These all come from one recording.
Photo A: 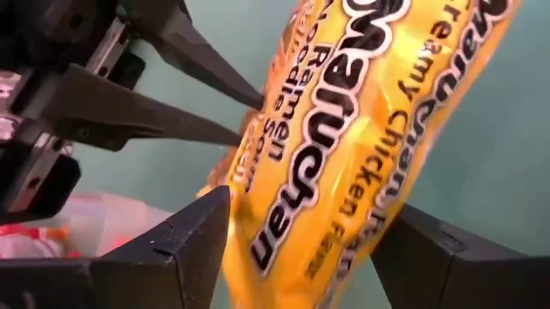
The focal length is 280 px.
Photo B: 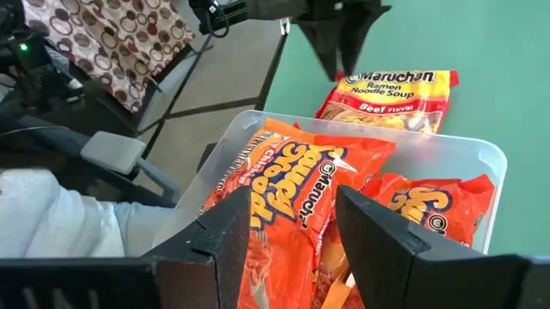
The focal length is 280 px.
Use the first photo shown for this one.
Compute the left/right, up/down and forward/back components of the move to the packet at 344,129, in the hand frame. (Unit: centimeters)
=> 0.8 centimetres right, 3.7 centimetres up and 2.6 centimetres back.
